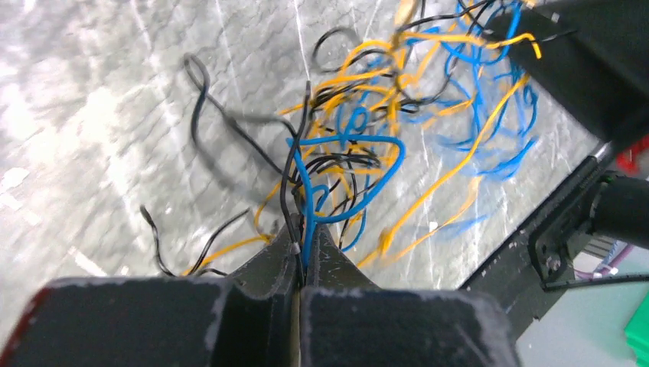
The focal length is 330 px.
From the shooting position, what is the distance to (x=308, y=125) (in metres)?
0.19

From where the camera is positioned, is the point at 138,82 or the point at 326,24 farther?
the point at 326,24

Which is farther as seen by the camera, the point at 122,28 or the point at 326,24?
the point at 326,24

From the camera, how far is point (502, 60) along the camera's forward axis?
243 millimetres

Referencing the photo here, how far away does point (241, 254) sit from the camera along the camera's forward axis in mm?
189

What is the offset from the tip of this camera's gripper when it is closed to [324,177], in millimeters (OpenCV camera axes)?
(7, -22, 47)

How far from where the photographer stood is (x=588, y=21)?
0.14m

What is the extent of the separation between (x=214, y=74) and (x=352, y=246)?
0.440 feet

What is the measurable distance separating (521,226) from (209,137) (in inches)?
11.42

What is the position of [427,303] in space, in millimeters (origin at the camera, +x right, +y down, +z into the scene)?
(10, 12, 33)

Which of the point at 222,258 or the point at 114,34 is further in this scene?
the point at 222,258

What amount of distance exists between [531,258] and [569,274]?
7.6cm

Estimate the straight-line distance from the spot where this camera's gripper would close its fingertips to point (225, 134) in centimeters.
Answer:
6.5

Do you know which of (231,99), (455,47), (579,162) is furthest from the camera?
(579,162)

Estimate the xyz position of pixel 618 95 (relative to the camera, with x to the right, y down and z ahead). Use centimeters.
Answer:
(12.5, -3.8, 13.8)

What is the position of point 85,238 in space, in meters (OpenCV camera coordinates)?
(-0.111, 0.025, 0.153)

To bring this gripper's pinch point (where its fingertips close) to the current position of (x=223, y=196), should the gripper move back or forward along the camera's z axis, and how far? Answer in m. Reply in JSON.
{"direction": "forward", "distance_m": 0.027}

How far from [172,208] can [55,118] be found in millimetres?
61

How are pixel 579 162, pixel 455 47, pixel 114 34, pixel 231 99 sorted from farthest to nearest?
pixel 579 162, pixel 455 47, pixel 231 99, pixel 114 34

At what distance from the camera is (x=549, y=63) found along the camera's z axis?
153 millimetres

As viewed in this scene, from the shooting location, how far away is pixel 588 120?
144mm

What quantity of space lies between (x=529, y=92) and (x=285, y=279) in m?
0.27

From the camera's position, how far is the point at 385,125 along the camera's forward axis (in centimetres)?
21.0

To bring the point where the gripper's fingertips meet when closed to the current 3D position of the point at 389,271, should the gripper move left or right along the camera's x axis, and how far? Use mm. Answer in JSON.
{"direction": "right", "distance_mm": 55}

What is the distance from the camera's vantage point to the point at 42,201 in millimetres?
142

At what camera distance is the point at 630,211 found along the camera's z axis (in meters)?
0.30

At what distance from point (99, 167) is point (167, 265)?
2.33 inches
